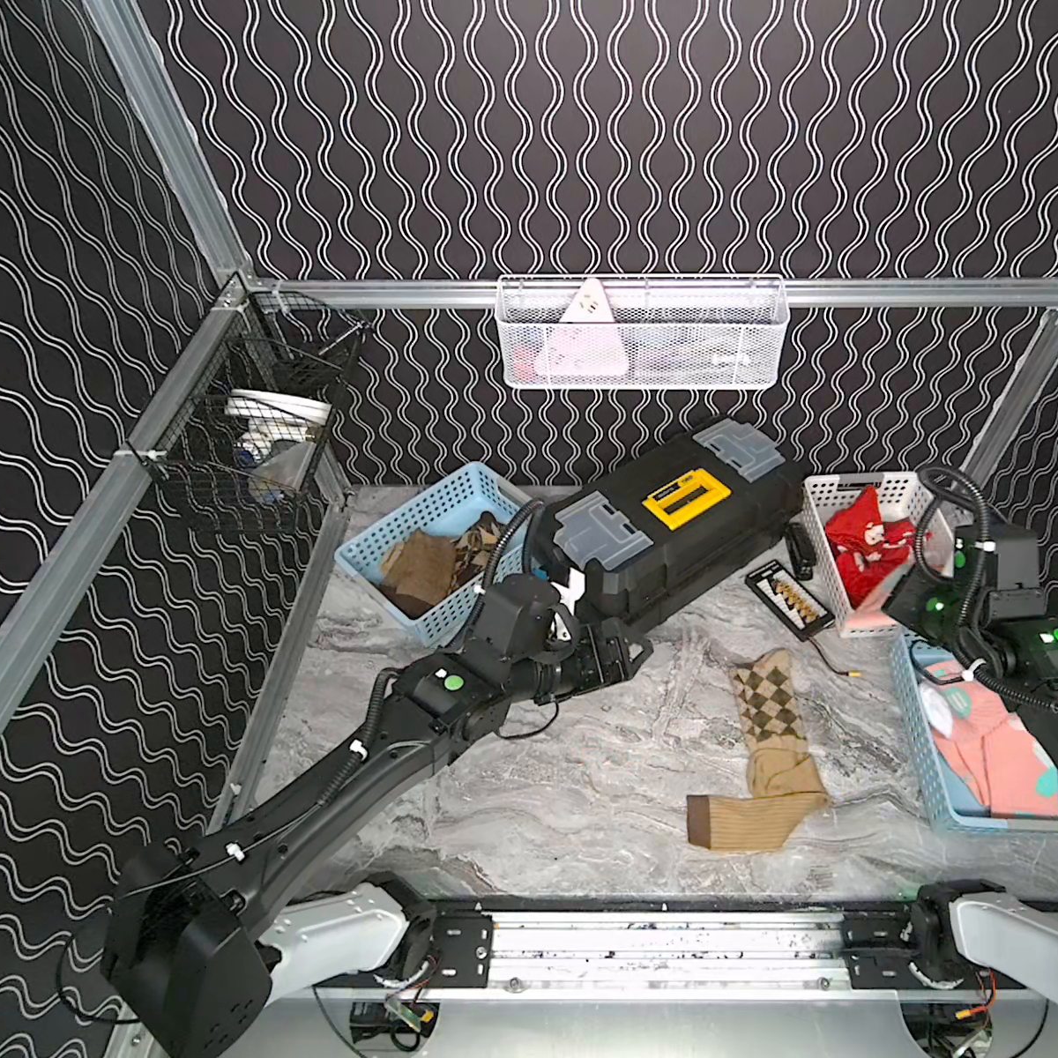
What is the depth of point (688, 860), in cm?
82.7
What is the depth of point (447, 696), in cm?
54.9
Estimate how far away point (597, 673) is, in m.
0.663
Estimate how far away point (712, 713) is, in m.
0.949
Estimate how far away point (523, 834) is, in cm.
84.8
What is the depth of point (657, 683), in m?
0.984
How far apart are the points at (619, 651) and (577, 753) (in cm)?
30.4
